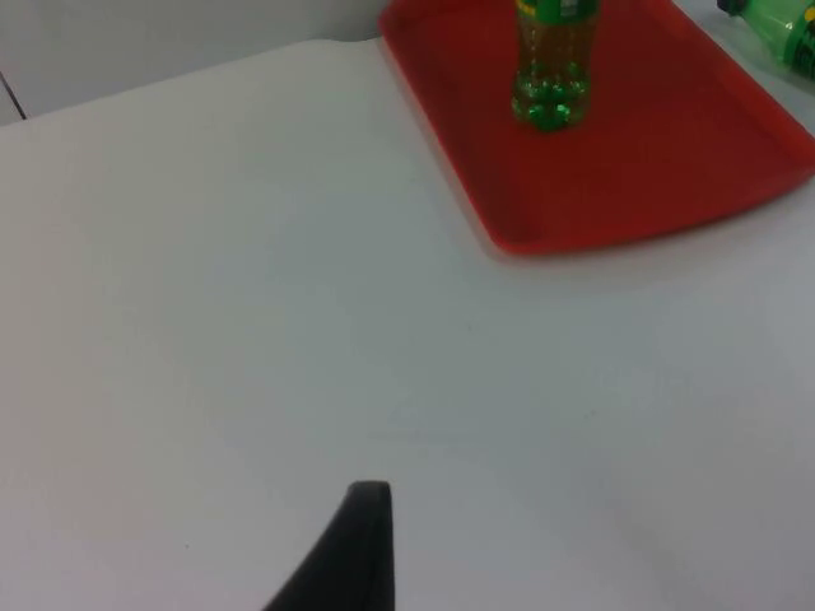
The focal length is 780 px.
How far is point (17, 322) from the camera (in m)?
0.536
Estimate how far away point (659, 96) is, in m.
0.645
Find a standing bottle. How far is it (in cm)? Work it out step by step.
Location: (553, 63)
Endpoints: (519, 63), (590, 67)
Size in the image = sqrt((590 - 519)^2 + (67 - 63)^2) = 71 px
True size: about 5.5 cm
Distance from the camera = focal length * true size / size in the image = 780 * 5.5 / 71 = 60.4 cm
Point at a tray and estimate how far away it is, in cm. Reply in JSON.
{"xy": [662, 166], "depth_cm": 58.9}
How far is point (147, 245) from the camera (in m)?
0.577
